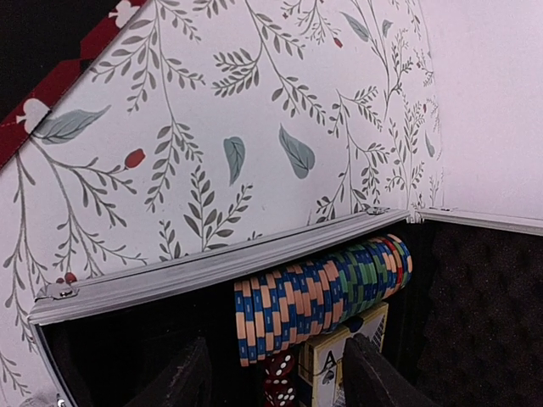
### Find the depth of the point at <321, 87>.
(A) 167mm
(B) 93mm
A

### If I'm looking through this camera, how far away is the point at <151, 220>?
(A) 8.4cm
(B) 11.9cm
B

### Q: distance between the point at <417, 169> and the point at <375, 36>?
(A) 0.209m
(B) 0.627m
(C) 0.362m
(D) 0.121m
D

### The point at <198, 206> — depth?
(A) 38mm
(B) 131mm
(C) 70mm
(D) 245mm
B

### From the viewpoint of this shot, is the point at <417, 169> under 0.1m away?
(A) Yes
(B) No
B

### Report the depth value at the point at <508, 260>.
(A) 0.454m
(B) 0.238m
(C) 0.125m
C

